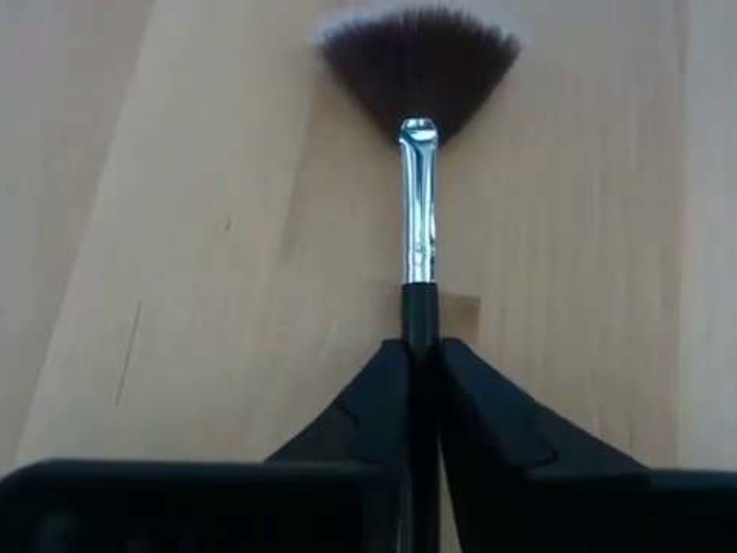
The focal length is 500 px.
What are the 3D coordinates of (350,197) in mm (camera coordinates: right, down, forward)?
(-3, -15, 94)

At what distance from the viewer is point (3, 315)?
8.7 centimetres

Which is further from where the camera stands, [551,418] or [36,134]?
[36,134]

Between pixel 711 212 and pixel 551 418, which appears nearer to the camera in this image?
pixel 551 418

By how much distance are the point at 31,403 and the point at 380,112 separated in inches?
3.20

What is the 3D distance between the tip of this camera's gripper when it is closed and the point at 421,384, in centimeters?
2.3

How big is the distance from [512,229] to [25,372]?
0.292 ft

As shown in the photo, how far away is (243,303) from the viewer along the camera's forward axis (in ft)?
0.289

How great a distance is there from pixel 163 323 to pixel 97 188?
30 millimetres

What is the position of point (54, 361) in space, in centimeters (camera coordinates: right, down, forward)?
(-5.4, 1.5, 8.5)

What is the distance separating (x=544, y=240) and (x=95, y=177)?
3.33 inches

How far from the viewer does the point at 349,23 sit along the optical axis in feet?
0.329

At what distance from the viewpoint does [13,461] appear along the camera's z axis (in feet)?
0.285

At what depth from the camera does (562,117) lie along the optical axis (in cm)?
9.5

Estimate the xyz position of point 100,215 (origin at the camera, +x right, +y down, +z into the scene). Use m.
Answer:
(-0.049, -0.011, 0.091)

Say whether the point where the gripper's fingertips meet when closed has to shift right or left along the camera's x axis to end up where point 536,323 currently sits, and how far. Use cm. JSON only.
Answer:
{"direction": "right", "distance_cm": 2.0}

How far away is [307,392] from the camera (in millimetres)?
87

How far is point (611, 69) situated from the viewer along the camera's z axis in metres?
0.097

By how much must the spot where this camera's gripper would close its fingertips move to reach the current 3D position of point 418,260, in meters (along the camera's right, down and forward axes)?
(-0.001, -0.023, -0.019)

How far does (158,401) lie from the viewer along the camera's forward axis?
84mm

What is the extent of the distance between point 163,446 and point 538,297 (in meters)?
0.070

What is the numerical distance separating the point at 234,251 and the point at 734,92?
10.4 cm

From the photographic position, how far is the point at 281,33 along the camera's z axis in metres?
0.099
